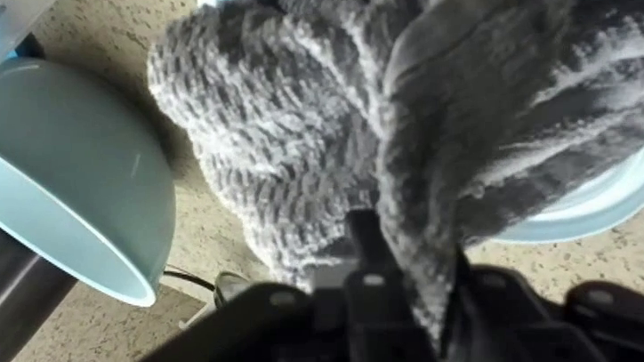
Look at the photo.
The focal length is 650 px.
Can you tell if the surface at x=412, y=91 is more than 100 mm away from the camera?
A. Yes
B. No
A
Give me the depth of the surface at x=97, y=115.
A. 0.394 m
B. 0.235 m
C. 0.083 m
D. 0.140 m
A
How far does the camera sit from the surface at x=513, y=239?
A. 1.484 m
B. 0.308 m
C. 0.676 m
B
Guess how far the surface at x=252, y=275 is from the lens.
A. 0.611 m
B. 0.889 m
A
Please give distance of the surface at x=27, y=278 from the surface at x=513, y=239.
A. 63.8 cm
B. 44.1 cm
B
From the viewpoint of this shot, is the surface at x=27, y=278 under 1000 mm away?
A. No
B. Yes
B
